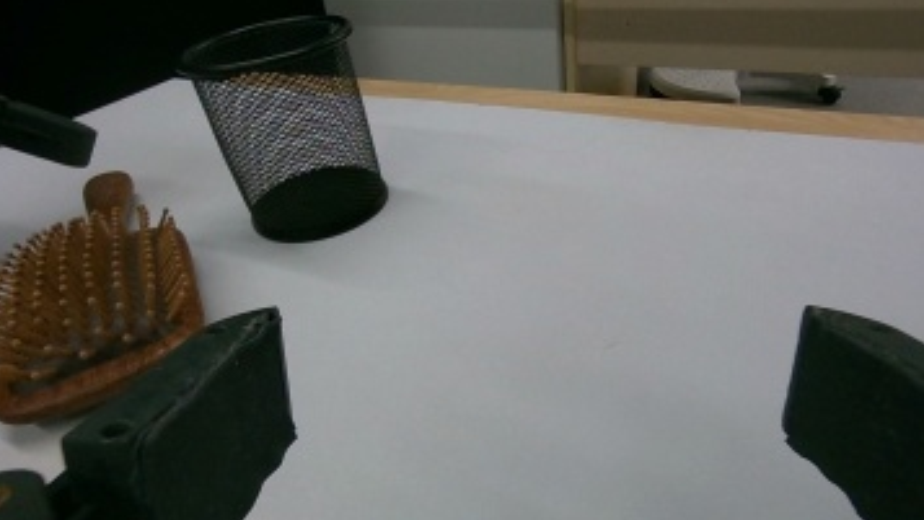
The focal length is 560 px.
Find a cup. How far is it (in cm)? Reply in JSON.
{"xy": [288, 128], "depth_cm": 28.1}
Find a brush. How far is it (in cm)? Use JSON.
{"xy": [89, 306], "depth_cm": 23.5}
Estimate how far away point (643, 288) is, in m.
0.246
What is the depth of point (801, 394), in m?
0.095
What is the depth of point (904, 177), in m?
0.292
